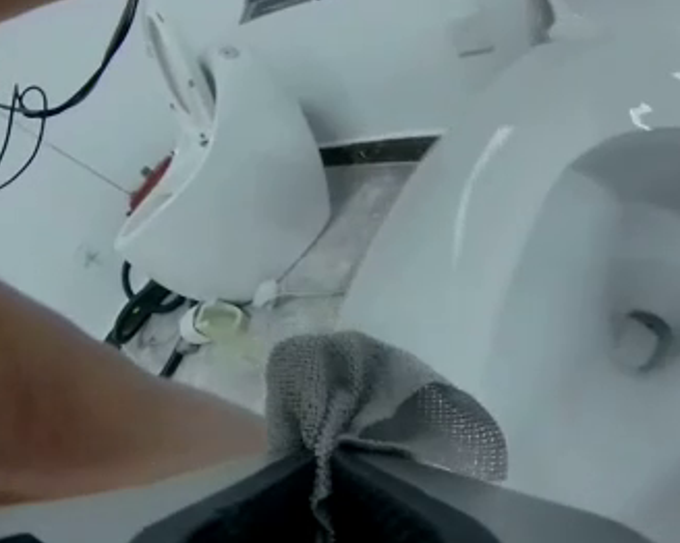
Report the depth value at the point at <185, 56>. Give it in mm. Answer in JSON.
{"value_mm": 620}

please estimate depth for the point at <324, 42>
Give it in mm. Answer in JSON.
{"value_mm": 828}

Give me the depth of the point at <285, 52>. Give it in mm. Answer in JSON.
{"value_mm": 933}

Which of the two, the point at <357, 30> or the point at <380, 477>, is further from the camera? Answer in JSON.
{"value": "point at <357, 30>"}

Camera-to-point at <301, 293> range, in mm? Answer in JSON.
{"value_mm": 893}

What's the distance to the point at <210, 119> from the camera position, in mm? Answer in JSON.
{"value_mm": 699}

